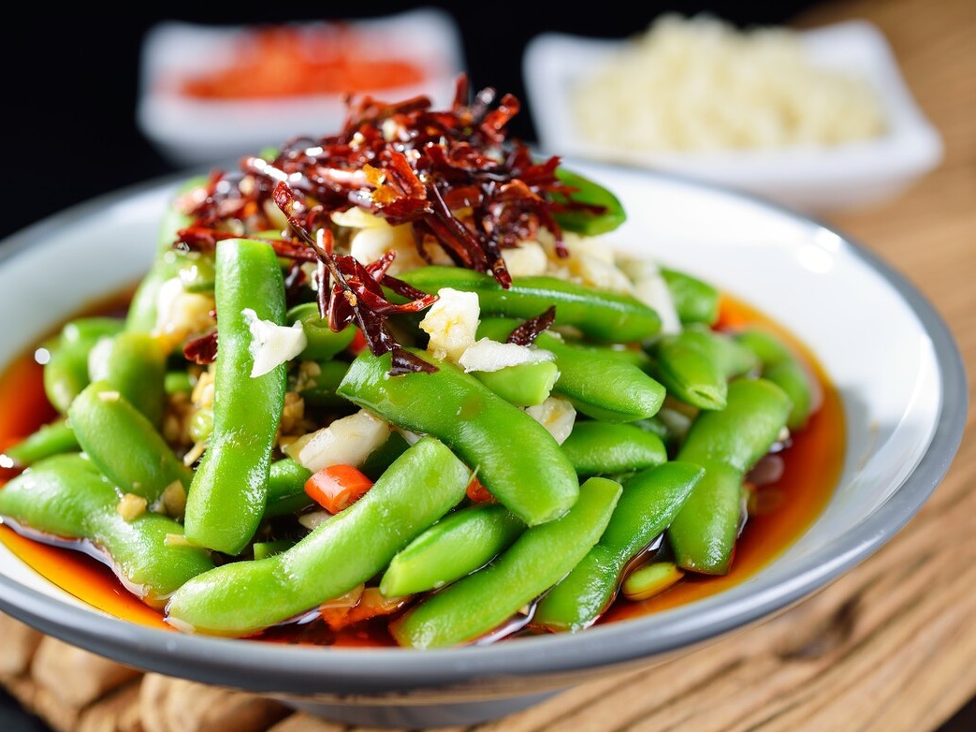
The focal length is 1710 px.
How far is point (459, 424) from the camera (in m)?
0.298
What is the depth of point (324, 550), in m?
0.293
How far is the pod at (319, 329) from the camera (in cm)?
34.1
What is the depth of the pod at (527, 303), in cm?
33.2
